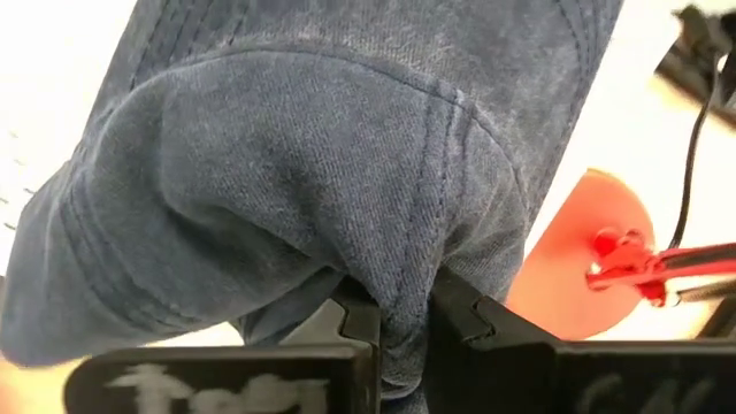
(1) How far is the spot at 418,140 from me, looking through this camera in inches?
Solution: 3.2
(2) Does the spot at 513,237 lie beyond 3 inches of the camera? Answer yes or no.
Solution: Yes.
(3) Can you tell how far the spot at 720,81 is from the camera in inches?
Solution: 11.7
